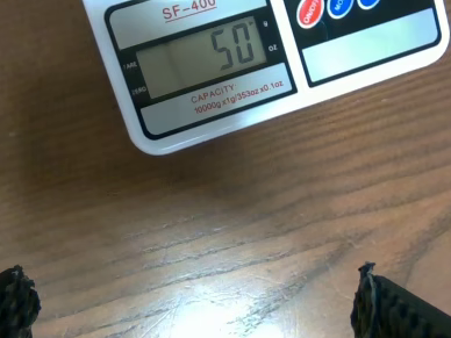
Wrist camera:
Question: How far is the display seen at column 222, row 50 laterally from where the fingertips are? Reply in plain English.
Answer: Should be 0.4 inches right.

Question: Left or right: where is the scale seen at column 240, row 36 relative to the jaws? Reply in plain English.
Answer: Right!

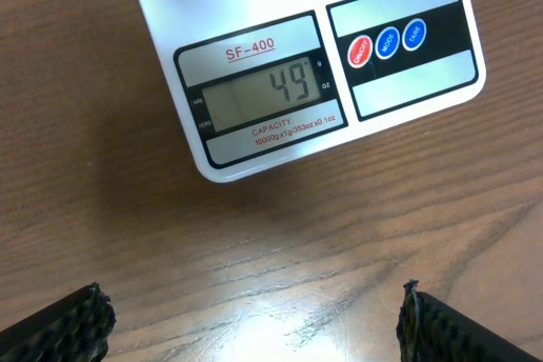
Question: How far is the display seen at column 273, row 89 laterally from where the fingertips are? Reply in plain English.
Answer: Should be 0.3 inches right.

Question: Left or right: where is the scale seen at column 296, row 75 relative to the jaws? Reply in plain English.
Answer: Right!

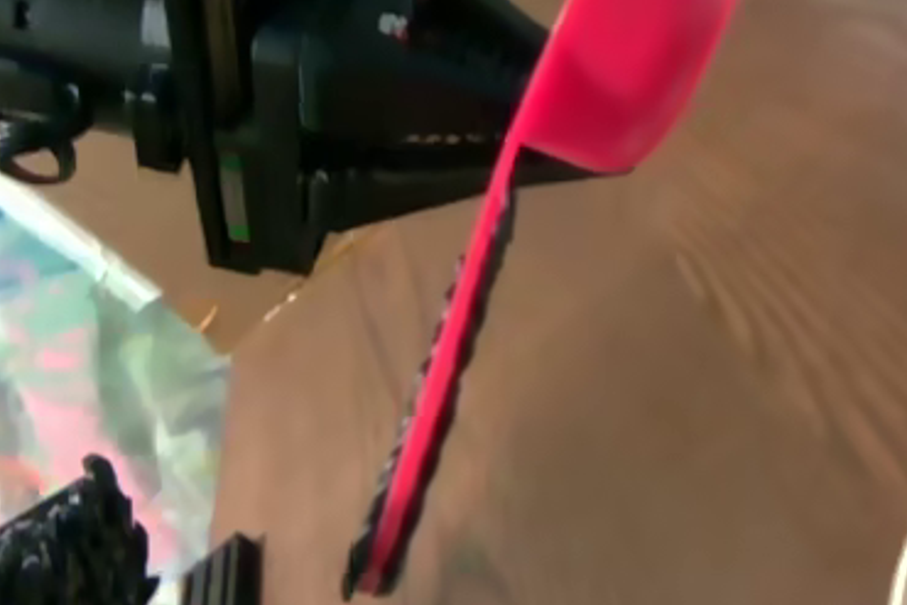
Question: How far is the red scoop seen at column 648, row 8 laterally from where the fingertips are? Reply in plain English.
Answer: Should be 1.0 inches right.

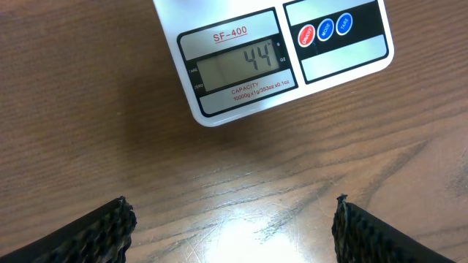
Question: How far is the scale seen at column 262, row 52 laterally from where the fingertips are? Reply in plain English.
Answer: Should be 0.7 inches right.

